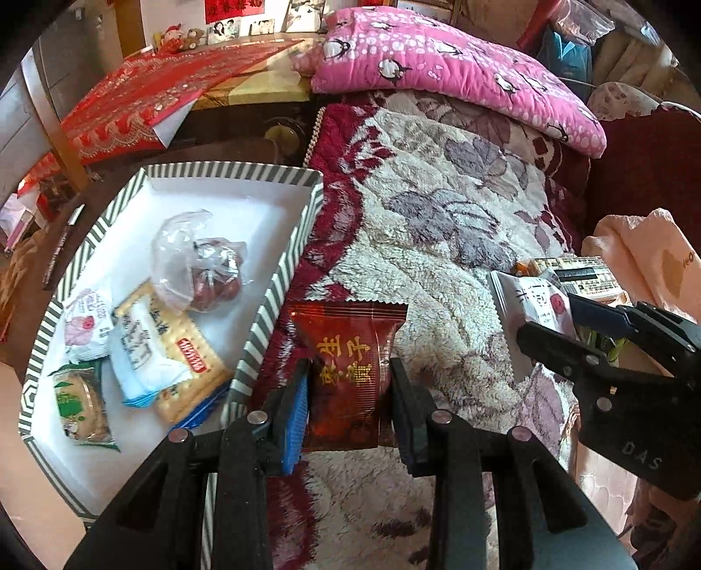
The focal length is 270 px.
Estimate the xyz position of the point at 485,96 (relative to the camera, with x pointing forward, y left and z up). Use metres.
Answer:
(0.286, -0.206, 0.300)

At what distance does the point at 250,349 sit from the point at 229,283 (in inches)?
1.63

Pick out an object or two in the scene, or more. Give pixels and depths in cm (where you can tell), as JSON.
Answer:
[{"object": "dark red snack packet", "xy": [348, 364], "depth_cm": 10.1}, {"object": "floral fleece blanket", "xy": [438, 219], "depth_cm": 25.7}, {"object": "pink penguin cushion", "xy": [438, 66]}, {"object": "striped box", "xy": [281, 281], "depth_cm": 16.5}, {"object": "cracker pack", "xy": [175, 351], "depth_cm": 14.4}]

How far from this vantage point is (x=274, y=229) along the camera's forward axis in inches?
8.55

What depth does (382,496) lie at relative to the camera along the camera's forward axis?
141 mm

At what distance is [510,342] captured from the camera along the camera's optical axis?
5.04 inches

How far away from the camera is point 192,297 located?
132 millimetres

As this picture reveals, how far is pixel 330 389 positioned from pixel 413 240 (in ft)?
0.536

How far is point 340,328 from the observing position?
0.108m

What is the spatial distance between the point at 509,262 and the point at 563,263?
0.197ft

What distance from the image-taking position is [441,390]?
176mm

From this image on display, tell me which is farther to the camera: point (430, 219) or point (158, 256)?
point (430, 219)

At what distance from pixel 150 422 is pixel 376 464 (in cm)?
16.0

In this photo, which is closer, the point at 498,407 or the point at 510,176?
the point at 498,407

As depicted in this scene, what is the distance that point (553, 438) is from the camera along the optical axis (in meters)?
0.161

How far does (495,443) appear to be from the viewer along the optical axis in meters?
0.065

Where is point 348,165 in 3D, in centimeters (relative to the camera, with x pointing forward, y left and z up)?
(29.9, 0.1, 15.6)

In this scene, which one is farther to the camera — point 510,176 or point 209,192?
point 510,176
